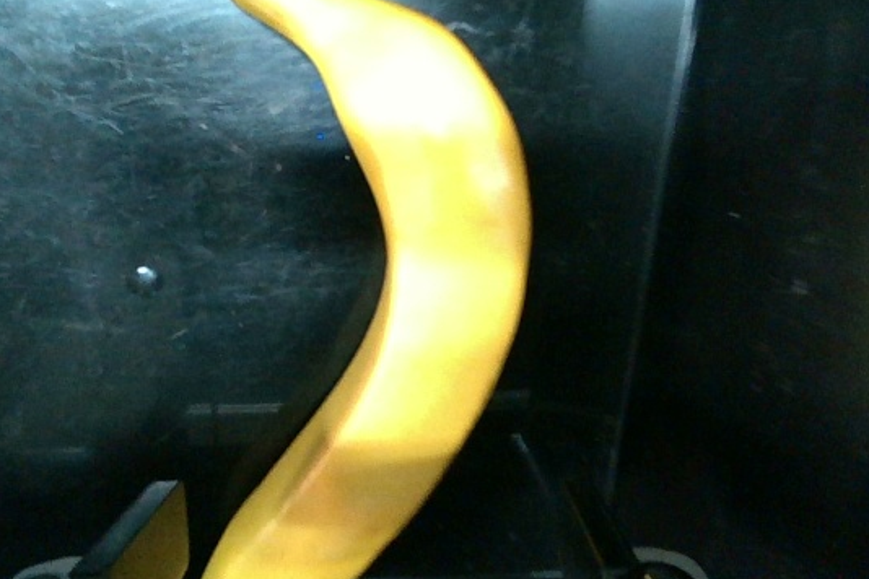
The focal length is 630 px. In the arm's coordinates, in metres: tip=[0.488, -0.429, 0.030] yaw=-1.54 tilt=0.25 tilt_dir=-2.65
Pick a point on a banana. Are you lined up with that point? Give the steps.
Banana: at (422, 116)
Where the gripper would land: (375, 492)
Gap right in the picture ≈ 0.015 m
Gap up in the picture ≈ 0.096 m
Picture right, in the arm's axes = (cos(yaw), sin(yaw)) = (cos(-1.54), sin(-1.54)) = (0.031, -1.000)
Picture up, in the arm's axes = (-sin(yaw), cos(yaw)) = (1.000, 0.031)
Move = gap right × picture right + gap up × picture up = 0.015 × (0.031, -1.000) + 0.096 × (1.000, 0.031) = (0.096, -0.012) m
Goal = tip + move = (0.488, -0.429) + (0.096, -0.012) = (0.584, -0.441) m
Length of the move = √(0.096² + (-0.012)²) = 0.097 m
Lined up (within 0.02 m)? 0.097 ≥ 0.02, so no
